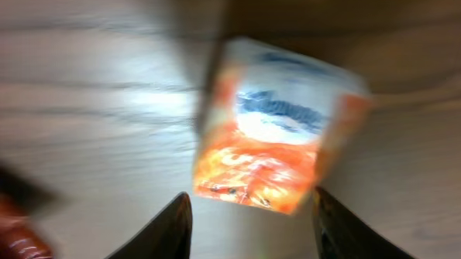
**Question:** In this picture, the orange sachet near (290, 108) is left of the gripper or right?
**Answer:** I'm going with right.

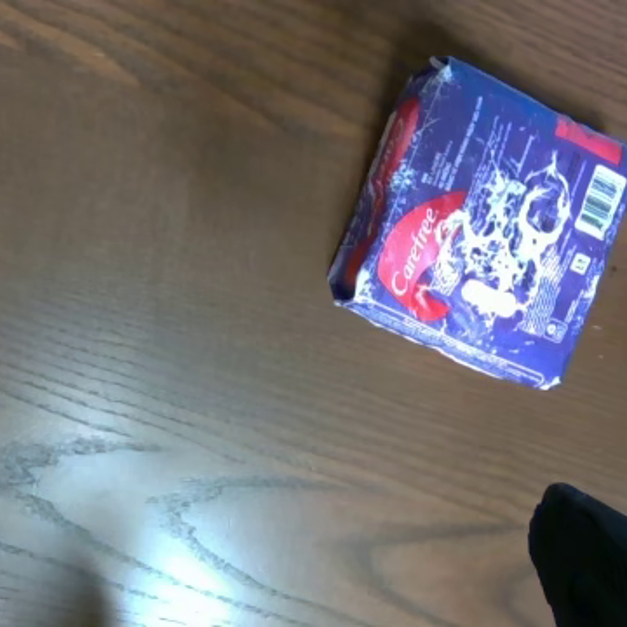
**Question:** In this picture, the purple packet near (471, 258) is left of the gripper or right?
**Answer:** I'm going with right.

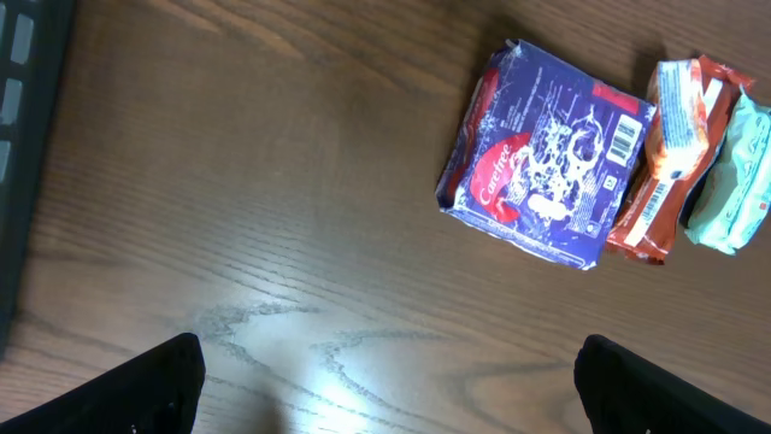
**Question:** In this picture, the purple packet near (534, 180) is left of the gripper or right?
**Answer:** I'm going with right.

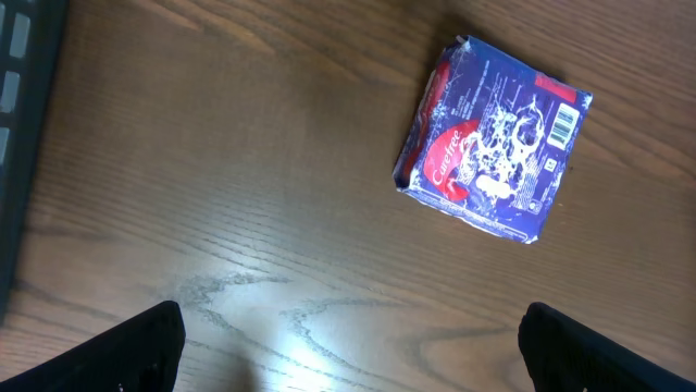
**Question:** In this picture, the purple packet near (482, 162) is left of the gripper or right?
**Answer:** I'm going with right.

